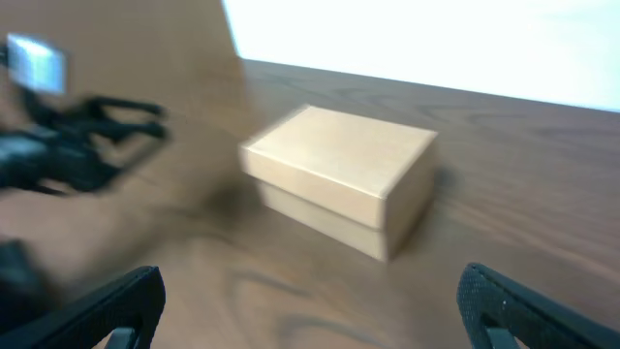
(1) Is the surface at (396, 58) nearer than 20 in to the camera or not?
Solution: No
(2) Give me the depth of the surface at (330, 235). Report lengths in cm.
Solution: 39.9
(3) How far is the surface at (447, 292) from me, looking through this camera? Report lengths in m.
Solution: 0.318
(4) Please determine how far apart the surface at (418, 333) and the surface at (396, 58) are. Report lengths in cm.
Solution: 59.2
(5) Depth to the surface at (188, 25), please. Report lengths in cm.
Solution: 94.5
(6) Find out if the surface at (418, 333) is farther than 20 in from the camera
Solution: No
